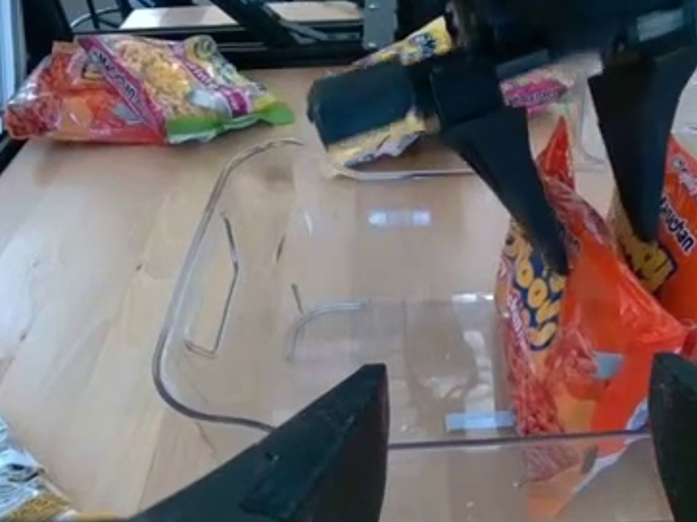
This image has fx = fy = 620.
Question: From where the camera sits, does the spot at x=644, y=261 lie nearer than the spot at x=212, y=288? Answer yes or no.
Answer: yes

Question: Range to the spot at x=467, y=394?
Answer: 31.3 centimetres

Question: Now find how far the spot at x=50, y=123 is from the spot at x=406, y=517.
Answer: 43.3 centimetres

Question: Depth of the spot at x=50, y=123 minus depth of the spot at x=406, y=517?
Answer: 27.6 centimetres

Question: What is the true 3D distance from the spot at x=212, y=288 to the spot at x=104, y=164?
Answer: 19.0 centimetres

Question: i need the depth for the spot at x=104, y=164
Answer: 52.9 centimetres

Question: quick q: the spot at x=333, y=476 under 4 centimetres from the cam? Answer yes or no.
Answer: no

